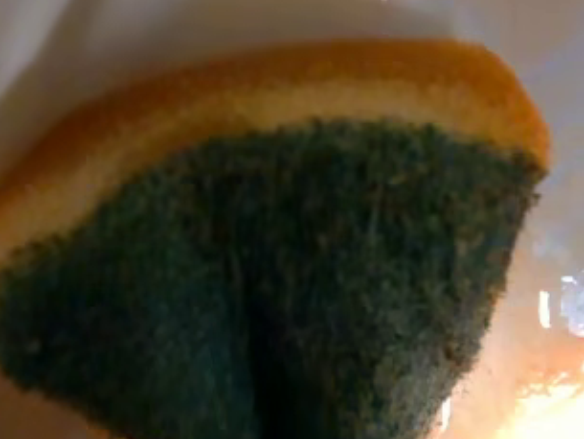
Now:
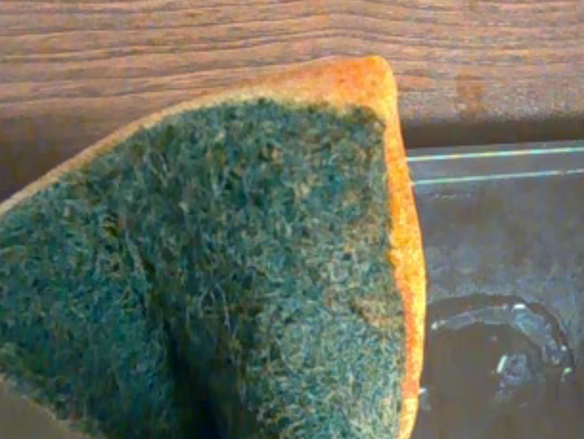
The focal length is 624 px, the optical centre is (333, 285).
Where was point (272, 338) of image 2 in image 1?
moved
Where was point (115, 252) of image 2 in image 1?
moved
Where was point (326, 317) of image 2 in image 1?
moved
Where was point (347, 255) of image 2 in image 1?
moved
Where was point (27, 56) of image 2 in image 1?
out of view
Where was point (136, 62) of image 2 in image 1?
out of view
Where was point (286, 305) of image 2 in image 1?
moved
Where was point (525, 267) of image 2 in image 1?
out of view
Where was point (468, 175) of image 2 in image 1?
out of view
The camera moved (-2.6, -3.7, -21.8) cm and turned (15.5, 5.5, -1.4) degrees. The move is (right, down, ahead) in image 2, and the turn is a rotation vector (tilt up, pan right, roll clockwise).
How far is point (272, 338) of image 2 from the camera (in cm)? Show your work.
Match in image 1: it moved, so can't triangulate
Depth ≈ 7.5 cm
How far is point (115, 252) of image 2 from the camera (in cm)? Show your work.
Match in image 1: it moved, so can't triangulate
Depth ≈ 7.5 cm
